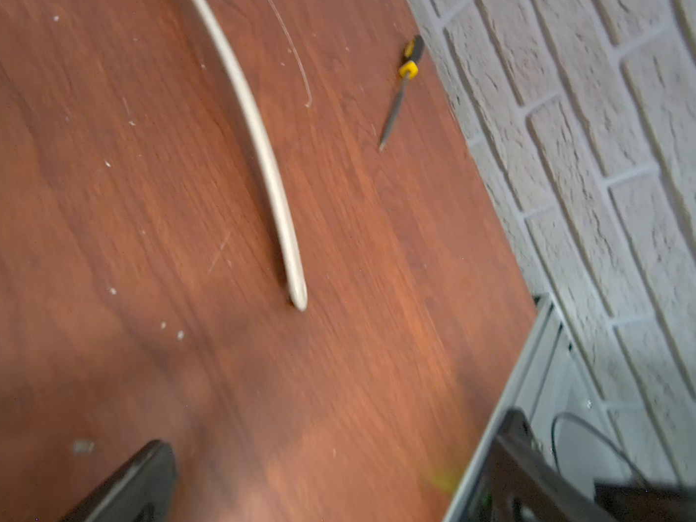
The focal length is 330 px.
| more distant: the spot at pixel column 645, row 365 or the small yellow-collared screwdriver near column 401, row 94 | spot at pixel column 645, row 365 |
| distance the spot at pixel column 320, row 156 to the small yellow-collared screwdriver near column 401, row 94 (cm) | 14 |
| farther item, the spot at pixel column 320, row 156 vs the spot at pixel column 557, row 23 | spot at pixel column 557, row 23 |
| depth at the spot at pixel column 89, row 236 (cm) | 12 |
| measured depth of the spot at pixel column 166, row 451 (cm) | 9 |
